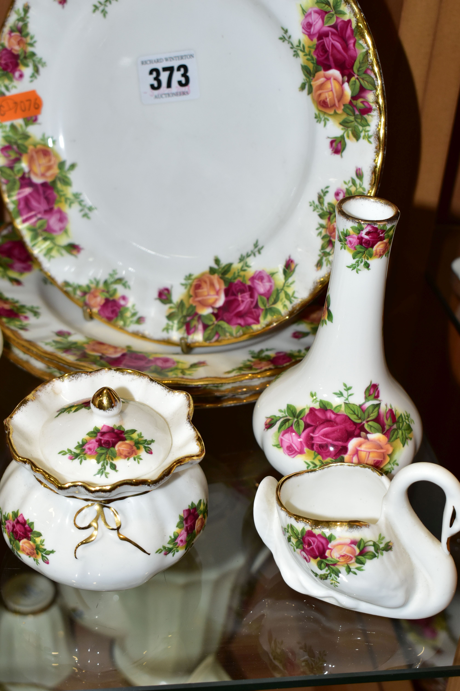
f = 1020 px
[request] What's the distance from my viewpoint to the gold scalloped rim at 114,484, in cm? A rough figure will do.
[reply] 55
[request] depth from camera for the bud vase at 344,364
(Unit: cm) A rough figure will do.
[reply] 64
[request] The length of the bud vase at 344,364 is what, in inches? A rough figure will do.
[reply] 7
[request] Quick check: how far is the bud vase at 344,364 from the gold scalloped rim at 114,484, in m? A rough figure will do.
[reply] 0.17
